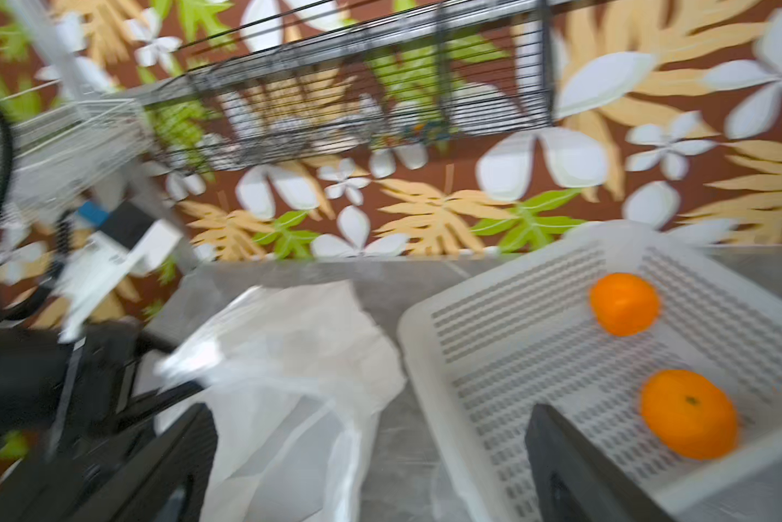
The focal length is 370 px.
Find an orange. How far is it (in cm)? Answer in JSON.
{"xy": [689, 414], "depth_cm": 34.8}
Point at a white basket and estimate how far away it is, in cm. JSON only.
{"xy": [507, 345], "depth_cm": 47.6}
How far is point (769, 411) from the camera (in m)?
0.37
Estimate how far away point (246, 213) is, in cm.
82.3
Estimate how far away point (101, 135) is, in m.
0.62
